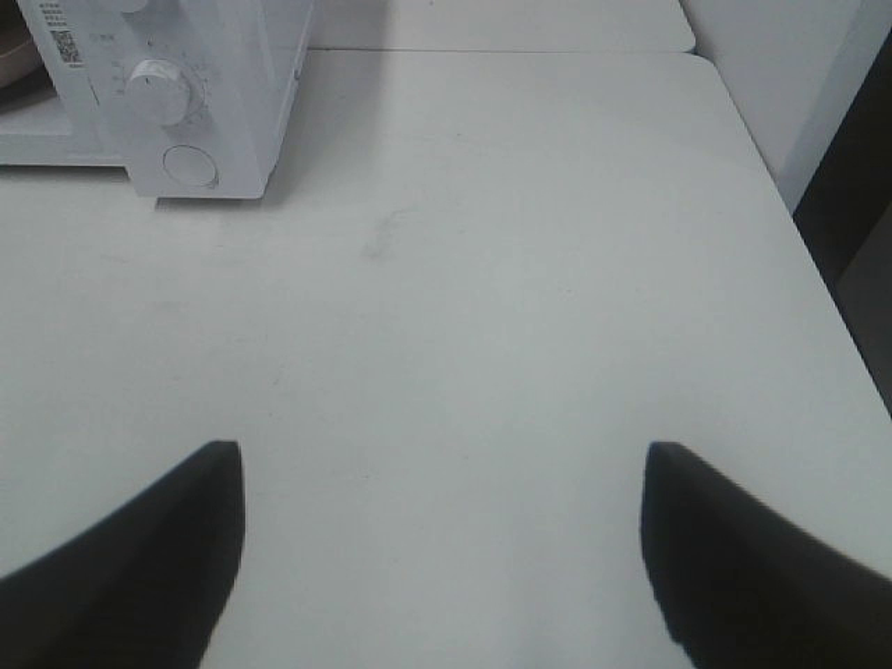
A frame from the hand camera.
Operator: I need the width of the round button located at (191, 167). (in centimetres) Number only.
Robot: 3.6
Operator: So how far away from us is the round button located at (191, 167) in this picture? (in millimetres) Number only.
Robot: 494
